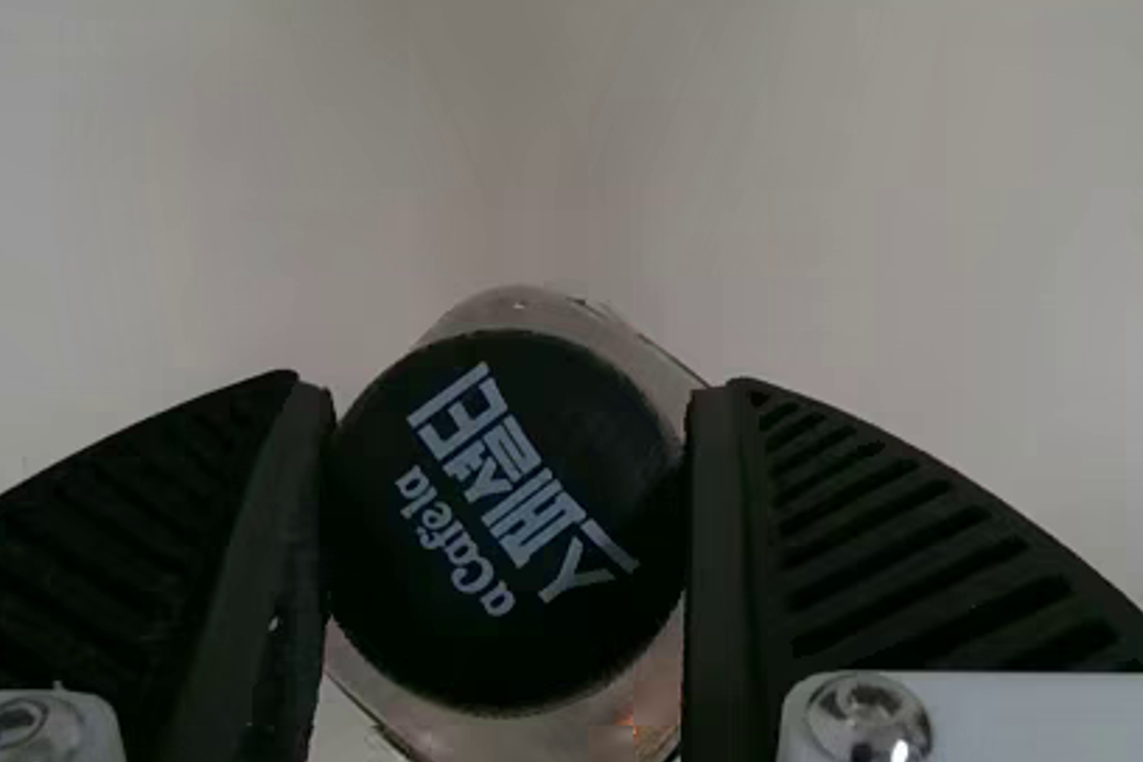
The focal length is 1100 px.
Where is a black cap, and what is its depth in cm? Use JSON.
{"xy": [505, 533], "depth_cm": 11.1}
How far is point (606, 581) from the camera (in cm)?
11.1
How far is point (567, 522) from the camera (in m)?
0.111
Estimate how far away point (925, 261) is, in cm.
31.7
